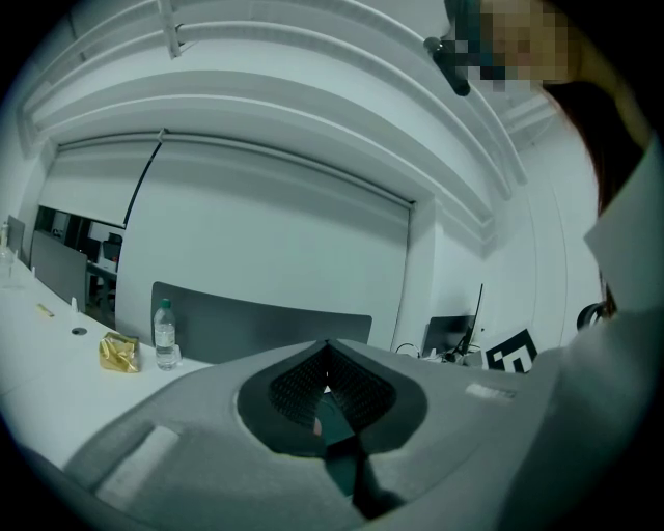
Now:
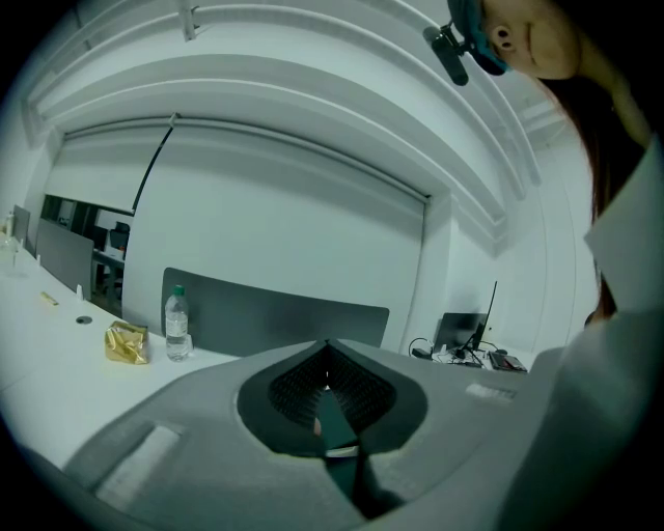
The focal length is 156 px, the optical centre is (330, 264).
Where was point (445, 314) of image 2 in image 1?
[432, 319]
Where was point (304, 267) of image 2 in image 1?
[290, 277]
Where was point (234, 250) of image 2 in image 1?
[222, 262]
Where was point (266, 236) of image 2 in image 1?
[252, 249]
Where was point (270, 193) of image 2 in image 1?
[255, 206]
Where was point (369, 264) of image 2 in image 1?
[355, 272]
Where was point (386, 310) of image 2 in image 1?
[369, 318]
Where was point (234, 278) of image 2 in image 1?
[223, 290]
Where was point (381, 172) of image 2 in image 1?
[364, 181]
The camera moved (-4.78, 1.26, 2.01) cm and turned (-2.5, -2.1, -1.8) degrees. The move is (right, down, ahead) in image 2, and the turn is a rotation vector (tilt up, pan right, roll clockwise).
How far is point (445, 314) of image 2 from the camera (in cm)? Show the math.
In image 1: (432, 319)
Lens distortion: too large to triangulate
Depth by eye ≈ 74.1 cm
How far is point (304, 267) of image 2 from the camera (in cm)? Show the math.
In image 1: (290, 277)
Lens distortion: small
Corrected for the turn = (290, 277) rotated by (2.5, 2.1, 1.8) degrees = (296, 269)
Shift in x = 296 − 304 = -8 px, too small to triangulate
Depth by eye ≈ 76.5 cm
